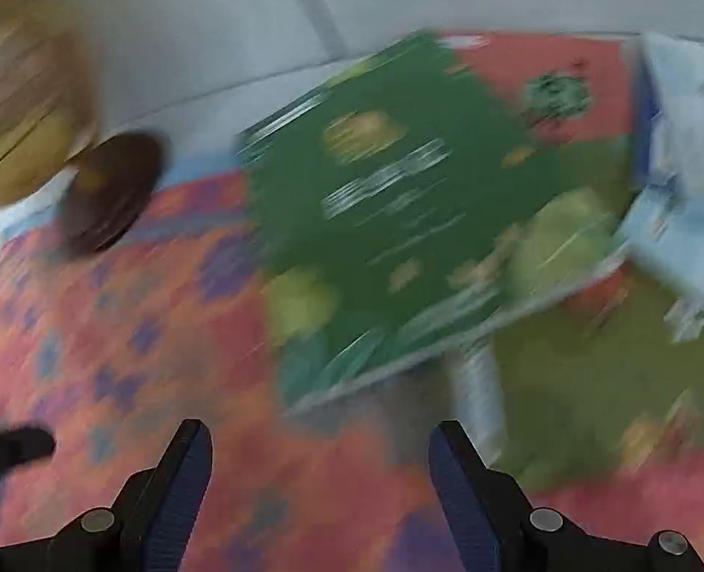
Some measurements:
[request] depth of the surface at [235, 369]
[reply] 232 mm.
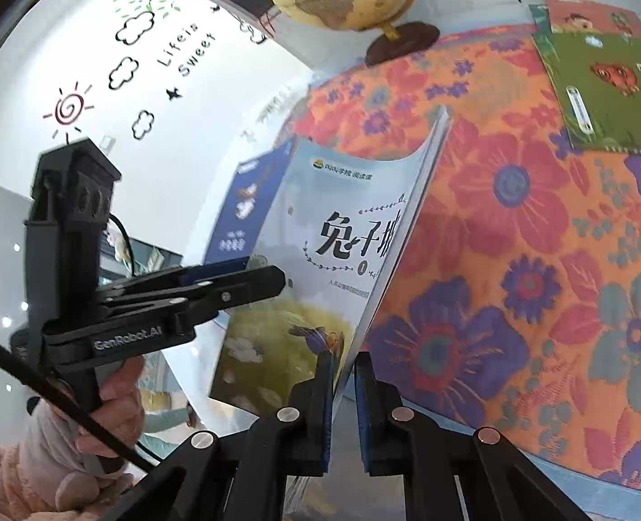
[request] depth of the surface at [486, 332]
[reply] 151 mm.
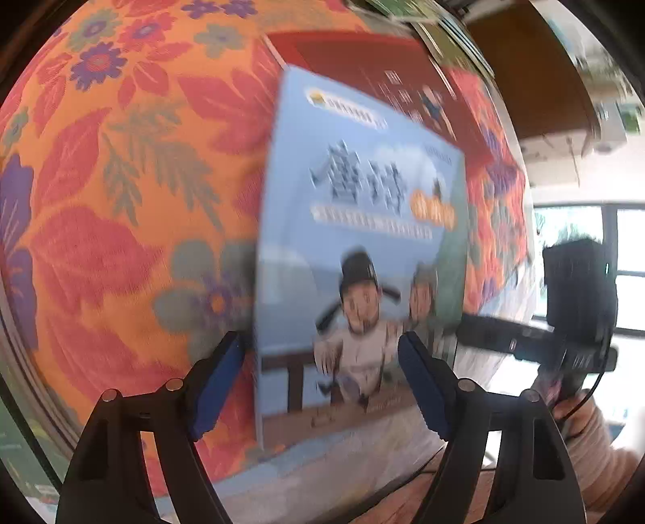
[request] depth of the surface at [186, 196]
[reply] 98 mm.
